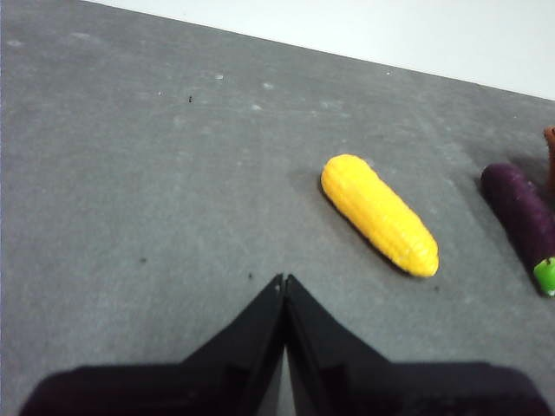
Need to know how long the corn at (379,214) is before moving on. Approx. 13 centimeters.
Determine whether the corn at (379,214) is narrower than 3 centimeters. No.
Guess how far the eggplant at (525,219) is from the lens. Approx. 37 centimeters.
